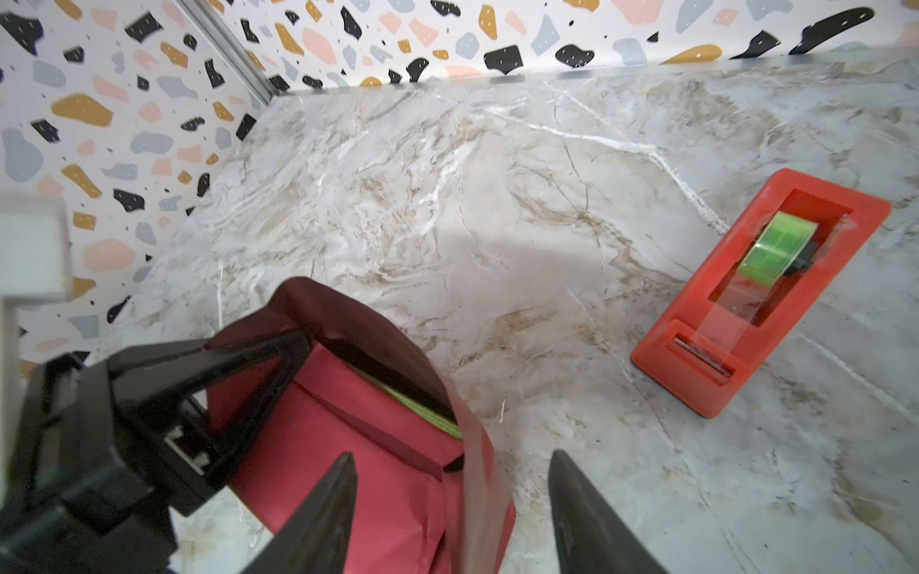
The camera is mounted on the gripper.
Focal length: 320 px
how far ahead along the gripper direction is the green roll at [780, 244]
0.117 meters
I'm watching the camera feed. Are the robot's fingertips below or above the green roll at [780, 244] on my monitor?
below
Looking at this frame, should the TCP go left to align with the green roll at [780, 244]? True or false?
false
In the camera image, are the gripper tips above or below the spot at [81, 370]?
below
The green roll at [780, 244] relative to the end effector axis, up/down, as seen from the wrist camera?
up 0.021 meters
